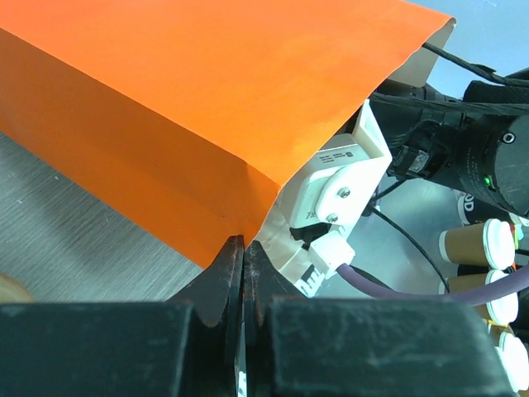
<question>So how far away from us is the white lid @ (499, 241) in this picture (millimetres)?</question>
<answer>roughly 622 mm</answer>
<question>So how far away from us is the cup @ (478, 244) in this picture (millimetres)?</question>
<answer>roughly 628 mm</answer>
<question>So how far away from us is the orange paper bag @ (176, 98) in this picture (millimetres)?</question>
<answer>roughly 136 mm</answer>
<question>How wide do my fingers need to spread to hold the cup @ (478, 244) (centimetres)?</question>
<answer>roughly 7 cm</answer>
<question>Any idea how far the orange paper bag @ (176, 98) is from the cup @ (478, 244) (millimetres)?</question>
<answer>roughly 667 mm</answer>
